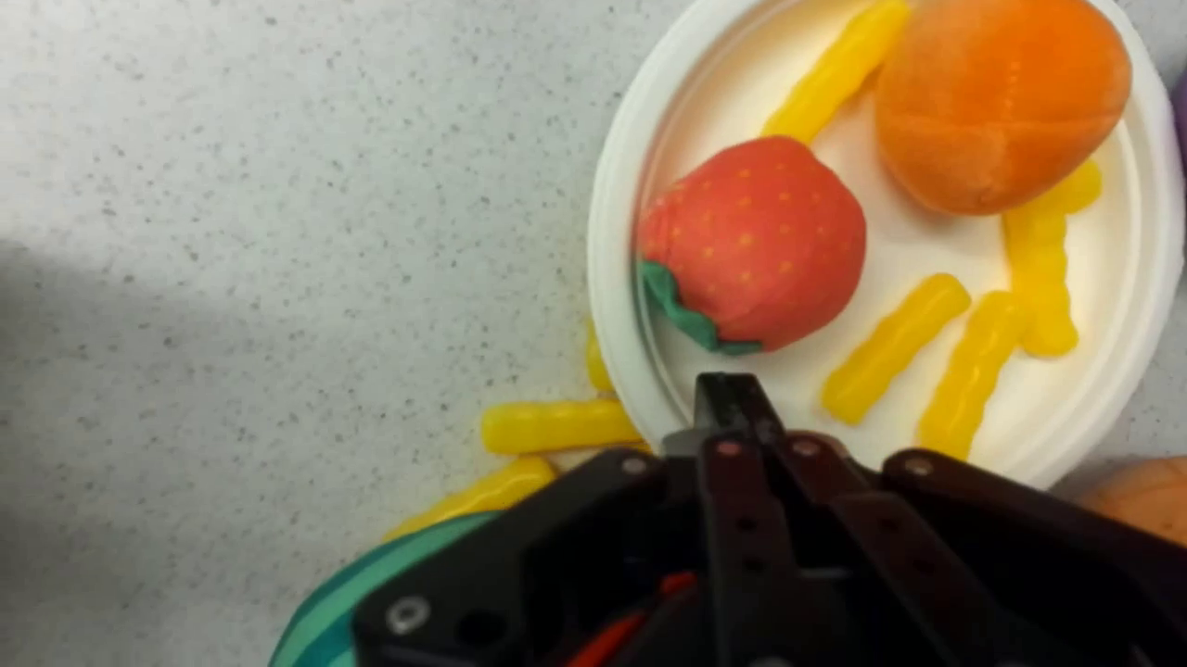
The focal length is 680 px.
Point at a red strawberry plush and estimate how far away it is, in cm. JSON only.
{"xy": [757, 242], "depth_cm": 15.2}
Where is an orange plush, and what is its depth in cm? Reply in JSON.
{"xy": [1002, 102], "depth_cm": 15.2}
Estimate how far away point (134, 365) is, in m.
0.180
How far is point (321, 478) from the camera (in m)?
0.192
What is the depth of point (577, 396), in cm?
19.9
